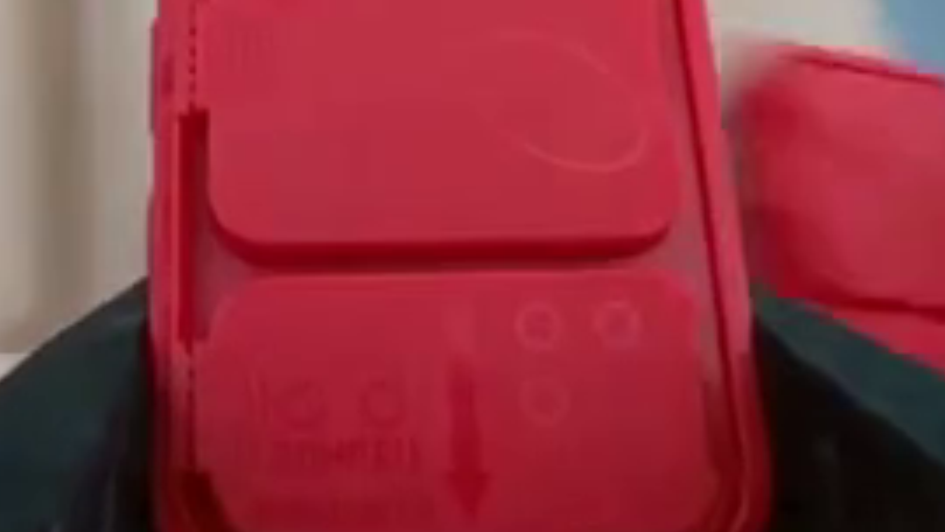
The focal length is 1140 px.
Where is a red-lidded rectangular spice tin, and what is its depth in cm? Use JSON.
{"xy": [456, 316], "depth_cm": 8.5}
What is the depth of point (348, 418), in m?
0.083
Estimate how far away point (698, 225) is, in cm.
9.0
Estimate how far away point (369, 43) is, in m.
0.092
